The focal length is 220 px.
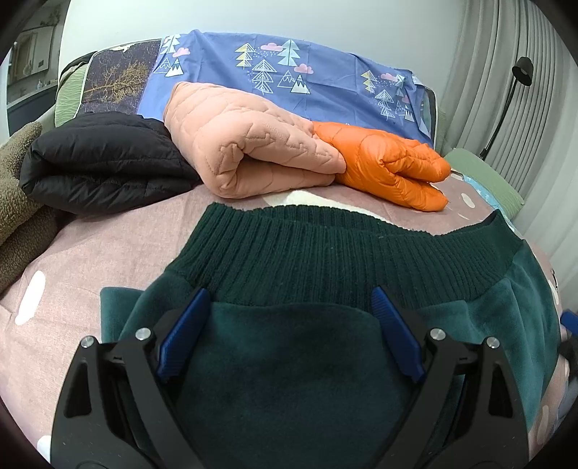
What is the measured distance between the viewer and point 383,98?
0.883m

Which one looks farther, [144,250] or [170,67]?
[170,67]

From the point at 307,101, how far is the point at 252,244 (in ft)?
2.934

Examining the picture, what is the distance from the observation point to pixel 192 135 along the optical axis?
0.696 feet

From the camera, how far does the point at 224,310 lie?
0.111 m

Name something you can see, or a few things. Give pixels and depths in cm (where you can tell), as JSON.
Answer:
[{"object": "dark green garment", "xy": [325, 260], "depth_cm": 14.4}, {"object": "bed", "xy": [90, 249]}]

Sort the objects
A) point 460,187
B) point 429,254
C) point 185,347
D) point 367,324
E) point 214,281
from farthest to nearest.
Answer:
point 460,187, point 429,254, point 214,281, point 367,324, point 185,347

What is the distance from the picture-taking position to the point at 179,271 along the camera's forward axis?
12.4 cm

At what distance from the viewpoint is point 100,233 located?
168mm

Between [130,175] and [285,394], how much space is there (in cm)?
24.4

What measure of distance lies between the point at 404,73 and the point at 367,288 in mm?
1285

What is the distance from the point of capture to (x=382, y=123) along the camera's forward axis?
0.913 metres

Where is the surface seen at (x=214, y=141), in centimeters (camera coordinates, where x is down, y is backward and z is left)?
(-8.3, -18.8, 7.0)

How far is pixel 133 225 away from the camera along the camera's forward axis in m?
0.186

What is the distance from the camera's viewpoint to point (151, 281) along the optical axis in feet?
0.499

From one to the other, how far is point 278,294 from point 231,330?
3.5 centimetres

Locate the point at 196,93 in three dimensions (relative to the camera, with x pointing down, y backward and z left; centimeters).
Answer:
(-19.7, -25.6, 13.4)

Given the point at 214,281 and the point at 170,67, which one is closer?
the point at 214,281
